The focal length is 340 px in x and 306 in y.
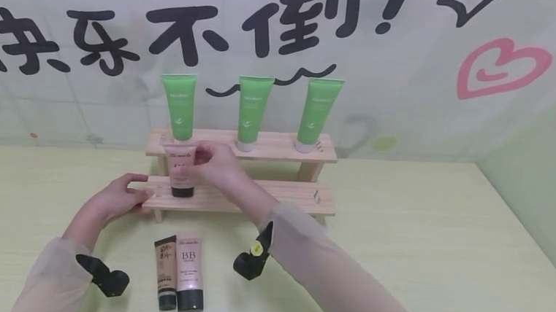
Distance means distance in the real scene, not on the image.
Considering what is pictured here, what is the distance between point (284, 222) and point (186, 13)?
1.018 ft

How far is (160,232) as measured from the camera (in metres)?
0.515

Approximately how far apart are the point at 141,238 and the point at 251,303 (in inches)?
7.60

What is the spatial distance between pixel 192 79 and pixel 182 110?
0.051 metres

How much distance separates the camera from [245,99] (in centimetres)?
45.4

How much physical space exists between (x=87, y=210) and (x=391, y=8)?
486mm

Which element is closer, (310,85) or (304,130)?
(310,85)

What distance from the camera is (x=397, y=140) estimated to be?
0.667 metres

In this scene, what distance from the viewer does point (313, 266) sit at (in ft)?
1.133

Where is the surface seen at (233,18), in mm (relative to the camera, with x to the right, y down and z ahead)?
(-57, -197, 433)

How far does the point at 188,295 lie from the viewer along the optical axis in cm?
45.7

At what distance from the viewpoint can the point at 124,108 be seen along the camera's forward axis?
543mm

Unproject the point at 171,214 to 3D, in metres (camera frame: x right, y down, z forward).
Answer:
(-0.176, 0.109, 0.547)

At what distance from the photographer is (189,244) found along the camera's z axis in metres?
0.492

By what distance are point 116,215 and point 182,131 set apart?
16.0cm

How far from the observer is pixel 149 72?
1.591 feet

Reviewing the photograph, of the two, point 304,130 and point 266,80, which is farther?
point 304,130

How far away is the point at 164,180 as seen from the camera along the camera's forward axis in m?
0.533

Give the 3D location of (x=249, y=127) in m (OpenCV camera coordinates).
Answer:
(-0.040, -0.045, 0.486)

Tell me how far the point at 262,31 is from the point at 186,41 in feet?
0.342
